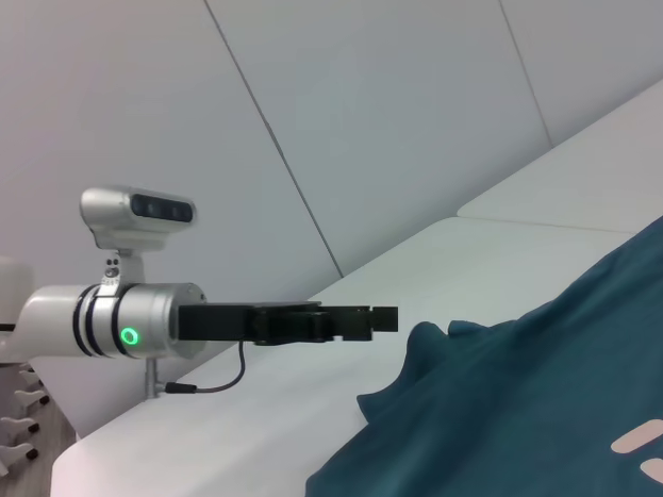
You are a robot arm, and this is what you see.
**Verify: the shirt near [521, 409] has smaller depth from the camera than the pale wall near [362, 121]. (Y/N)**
Y

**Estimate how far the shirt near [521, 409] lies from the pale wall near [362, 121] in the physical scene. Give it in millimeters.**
548

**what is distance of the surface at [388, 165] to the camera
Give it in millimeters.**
918

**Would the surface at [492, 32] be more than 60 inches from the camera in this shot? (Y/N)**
N

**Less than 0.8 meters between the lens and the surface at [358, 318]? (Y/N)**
Y

